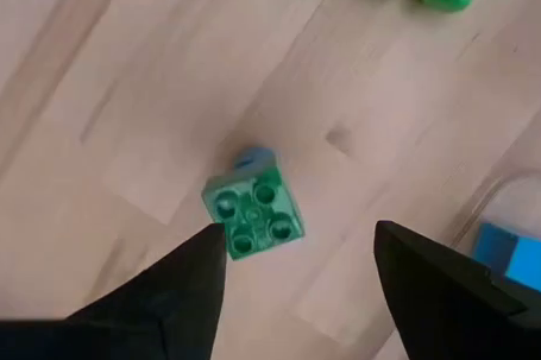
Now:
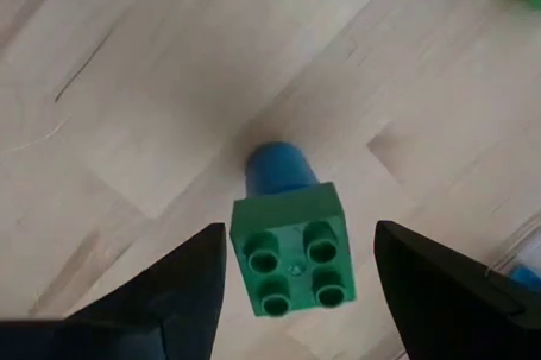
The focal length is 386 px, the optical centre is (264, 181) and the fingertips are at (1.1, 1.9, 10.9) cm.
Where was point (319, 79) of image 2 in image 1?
[277, 91]
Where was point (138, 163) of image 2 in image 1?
[147, 179]
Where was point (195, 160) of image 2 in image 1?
[192, 168]
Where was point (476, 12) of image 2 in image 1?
[389, 19]
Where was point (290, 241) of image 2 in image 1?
[244, 191]
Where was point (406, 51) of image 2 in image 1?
[340, 59]
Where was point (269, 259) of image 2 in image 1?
[230, 208]
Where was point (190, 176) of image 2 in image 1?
[190, 181]
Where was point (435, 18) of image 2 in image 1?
[358, 29]
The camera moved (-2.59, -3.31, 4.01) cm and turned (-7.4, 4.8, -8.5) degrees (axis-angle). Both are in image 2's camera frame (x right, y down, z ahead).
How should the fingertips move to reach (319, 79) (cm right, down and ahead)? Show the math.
Match in image 1: (277, 91)
Lens distortion: small
Without the rotation = (277, 91) rotated by (7.4, -4.8, 8.5) degrees = (262, 37)
Parallax in x = 262 − 319 = -57 px
Pixels from centre = 262 − 264 = -2 px
Depth = (focal length × move right − pixels from centre × move ahead) / parallax = (386 × (-2.59) − (-2) × 4.01) / (-57) = (-999.74 − (-8.02)) / (-57) = -991.72 / (-57) = 17.4 cm
Right of the camera = (x − centre x) × depth / focal length = (319 − 264) × 17.4 / 386 = 2.5 cm
Down from the camera = (y − centre y) × depth / focal length = (79 − 181) × 17.4 / 386 = -4.6 cm
Offset = (right, down, depth) − fingertips = (2.5, -4.6, 17.4) − (1.1, 1.9, 10.9) = (1.4, -6.5, 6.5) cm
Between the fingers? no
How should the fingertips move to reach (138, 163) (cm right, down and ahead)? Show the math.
Match in image 1: (147, 179)
Lens distortion: small
Without the rotation = (147, 179) rotated by (7.4, -4.8, 8.5) degrees = (115, 108)
Parallax in y = 108 − 163 = -55 px
Pixels from centre = 108 − 181 = -73 px
Depth = (focal length × move down − pixels from centre × move ahead) / parallax = (386 × (-3.31) − (-73) × 4.01) / (-55) = (-1277.66 − (-292.73)) / (-55) = -984.93 / (-55) = 17.9 cm
Right of the camera = (x − centre x) × depth / focal length = (138 − 264) × 17.9 / 386 = -5.8 cm
Down from the camera = (y − centre y) × depth / focal length = (163 − 181) × 17.9 / 386 = -0.8 cm
Offset = (right, down, depth) − fingertips = (-5.8, -0.8, 17.9) − (1.1, 1.9, 10.9) = (-6.9, -2.7, 7.0) cm
Between the fingers? no
